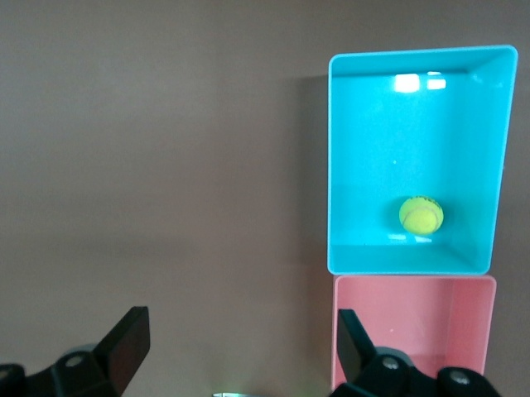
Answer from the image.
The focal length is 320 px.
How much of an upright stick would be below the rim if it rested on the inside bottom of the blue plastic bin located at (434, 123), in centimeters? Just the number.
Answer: 9.2
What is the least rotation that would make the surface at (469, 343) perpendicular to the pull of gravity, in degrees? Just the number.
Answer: 85
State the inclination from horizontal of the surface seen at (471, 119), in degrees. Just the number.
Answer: 84
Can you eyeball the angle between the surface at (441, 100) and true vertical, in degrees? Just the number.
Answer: 89
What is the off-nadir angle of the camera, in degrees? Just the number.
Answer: 13
